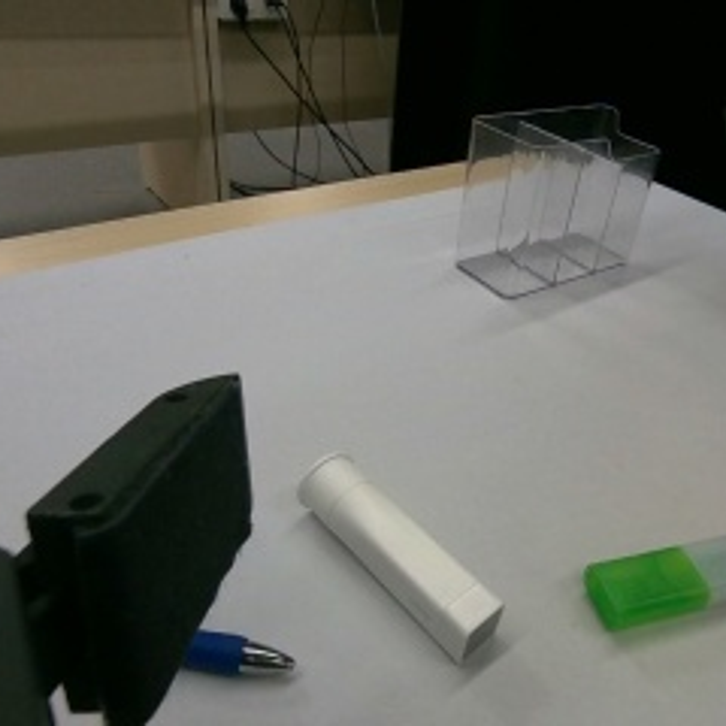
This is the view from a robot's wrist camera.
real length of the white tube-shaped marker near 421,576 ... 90 mm
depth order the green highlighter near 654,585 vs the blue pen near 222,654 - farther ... the green highlighter
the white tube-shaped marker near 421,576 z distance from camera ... 223 mm
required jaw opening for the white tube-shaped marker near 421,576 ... 23 mm
